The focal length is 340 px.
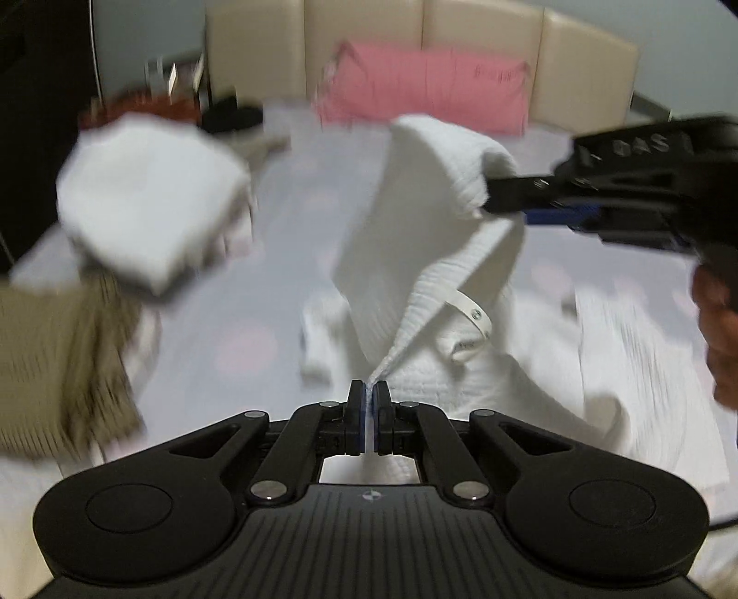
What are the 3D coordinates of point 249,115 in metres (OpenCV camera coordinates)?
(-0.406, -0.643, 0.956)

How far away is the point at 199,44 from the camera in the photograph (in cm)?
111.9

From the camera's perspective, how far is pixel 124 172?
360 mm

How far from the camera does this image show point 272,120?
41.15 inches

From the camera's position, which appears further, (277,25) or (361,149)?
(277,25)

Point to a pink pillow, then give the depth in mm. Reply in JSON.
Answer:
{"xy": [428, 87], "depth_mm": 979}

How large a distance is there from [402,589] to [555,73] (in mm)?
1604

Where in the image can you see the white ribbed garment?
(415, 257)

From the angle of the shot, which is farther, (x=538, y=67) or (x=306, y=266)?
(x=538, y=67)

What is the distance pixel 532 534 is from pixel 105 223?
0.499 meters

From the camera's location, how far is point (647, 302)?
0.439 metres

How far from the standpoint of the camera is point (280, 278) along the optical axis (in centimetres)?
45.7

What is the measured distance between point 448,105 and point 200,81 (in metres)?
1.189

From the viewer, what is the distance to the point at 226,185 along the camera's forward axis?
0.431 meters

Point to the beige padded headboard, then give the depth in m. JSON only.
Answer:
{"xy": [485, 32], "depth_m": 0.961}

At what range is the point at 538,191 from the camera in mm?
152

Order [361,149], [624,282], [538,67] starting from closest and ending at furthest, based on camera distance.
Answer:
[624,282] → [361,149] → [538,67]

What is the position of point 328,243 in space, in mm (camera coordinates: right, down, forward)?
(-65, -101, 516)

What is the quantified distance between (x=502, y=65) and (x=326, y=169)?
866mm

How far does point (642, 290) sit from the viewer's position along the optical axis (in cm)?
46.2
